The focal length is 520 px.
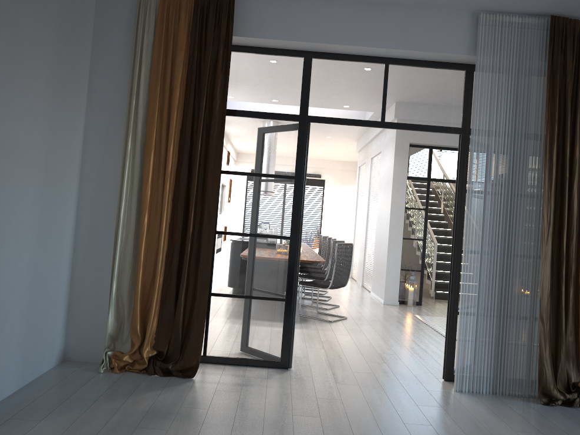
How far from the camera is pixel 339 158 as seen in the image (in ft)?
53.5

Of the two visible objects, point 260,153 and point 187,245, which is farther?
point 260,153

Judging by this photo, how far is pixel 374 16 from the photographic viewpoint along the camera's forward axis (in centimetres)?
422

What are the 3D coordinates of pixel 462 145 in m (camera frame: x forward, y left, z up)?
(4.43, -1.47, 0.62)

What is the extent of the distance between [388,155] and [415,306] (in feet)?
8.57

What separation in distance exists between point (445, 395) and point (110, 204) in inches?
119

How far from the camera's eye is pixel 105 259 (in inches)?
164

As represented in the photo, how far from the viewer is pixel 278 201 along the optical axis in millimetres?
4415

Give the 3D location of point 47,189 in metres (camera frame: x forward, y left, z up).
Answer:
(3.60, 1.69, 0.20)

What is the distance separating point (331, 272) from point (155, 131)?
168 inches

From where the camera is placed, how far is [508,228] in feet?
13.7

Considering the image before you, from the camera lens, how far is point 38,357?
145 inches

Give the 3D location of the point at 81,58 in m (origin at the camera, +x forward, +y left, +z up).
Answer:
(3.99, 1.61, 1.23)

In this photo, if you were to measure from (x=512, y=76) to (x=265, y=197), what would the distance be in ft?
7.35

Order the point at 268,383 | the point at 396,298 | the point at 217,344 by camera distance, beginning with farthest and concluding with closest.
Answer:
the point at 396,298 > the point at 217,344 > the point at 268,383

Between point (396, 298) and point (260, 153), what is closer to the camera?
point (260, 153)

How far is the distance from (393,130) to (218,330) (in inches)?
222

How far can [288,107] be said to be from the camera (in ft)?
14.5

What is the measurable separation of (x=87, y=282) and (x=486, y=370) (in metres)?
3.25

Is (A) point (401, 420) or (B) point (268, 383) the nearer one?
(A) point (401, 420)

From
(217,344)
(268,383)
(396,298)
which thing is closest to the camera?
(268,383)

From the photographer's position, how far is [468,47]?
13.9 ft

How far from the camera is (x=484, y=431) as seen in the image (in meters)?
3.35
